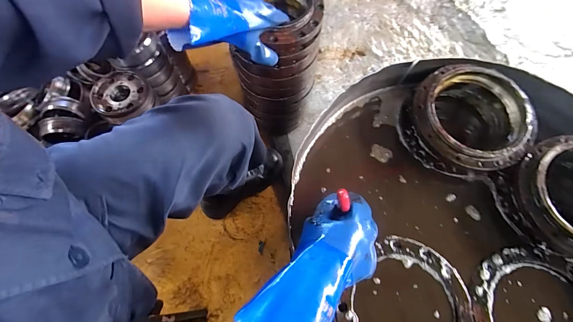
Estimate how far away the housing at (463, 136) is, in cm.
53.2
